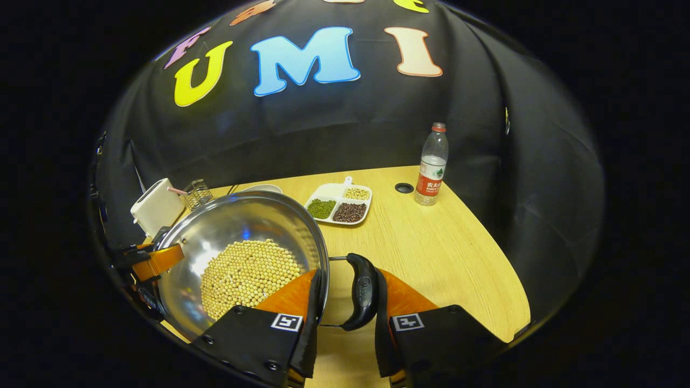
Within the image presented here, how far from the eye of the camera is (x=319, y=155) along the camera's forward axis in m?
0.599

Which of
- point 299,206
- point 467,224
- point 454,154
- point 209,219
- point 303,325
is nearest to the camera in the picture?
point 303,325

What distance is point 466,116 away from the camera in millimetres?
476

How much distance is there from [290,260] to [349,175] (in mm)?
439

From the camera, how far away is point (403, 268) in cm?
27.4

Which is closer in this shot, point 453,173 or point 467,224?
point 467,224

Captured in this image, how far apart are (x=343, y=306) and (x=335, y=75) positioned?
66.5 centimetres

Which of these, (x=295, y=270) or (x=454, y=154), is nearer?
(x=295, y=270)

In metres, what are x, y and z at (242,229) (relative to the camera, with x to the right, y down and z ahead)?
(-0.165, 0.057, 0.238)

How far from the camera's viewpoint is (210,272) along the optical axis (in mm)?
180

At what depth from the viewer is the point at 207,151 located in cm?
51.8

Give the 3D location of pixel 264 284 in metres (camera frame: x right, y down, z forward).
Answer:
(-0.102, 0.122, 0.175)

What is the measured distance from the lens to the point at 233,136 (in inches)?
20.40

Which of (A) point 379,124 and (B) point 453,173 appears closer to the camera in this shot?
(A) point 379,124

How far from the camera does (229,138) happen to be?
52.1 centimetres

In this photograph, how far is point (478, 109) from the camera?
0.439 m

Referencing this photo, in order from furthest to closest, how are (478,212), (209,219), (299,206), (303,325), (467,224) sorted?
(478,212)
(467,224)
(209,219)
(299,206)
(303,325)

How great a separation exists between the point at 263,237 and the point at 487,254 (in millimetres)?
420

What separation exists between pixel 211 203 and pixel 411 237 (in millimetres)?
382

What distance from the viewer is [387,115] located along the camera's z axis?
0.512m

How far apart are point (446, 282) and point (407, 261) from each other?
0.088 meters

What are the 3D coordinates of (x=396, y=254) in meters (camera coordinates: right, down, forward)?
(0.095, 0.120, 0.304)

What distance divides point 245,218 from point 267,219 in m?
0.042
